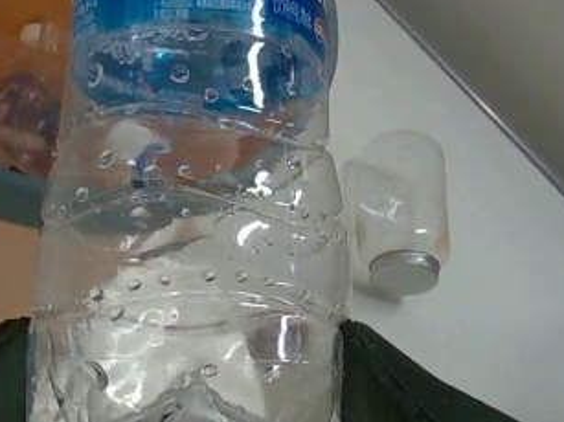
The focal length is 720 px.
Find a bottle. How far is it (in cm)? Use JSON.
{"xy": [190, 173], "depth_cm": 13.2}
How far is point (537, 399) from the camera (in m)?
0.611
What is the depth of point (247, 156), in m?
0.134
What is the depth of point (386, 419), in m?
0.103
